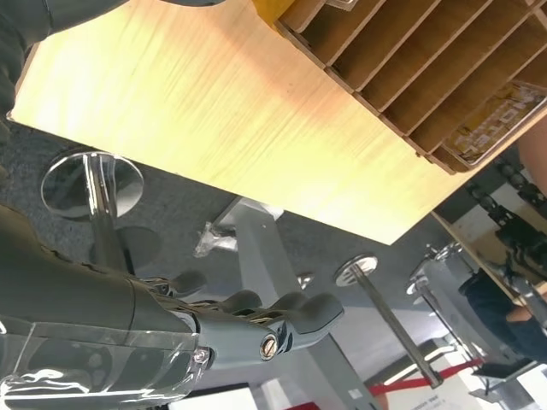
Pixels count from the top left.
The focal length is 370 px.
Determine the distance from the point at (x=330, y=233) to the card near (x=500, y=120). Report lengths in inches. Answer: 74.0in
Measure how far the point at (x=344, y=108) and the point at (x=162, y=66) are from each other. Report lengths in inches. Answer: 7.5in
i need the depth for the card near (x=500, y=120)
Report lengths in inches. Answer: 9.3in
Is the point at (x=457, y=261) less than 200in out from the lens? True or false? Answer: true
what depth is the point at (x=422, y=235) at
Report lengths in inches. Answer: 108.1in
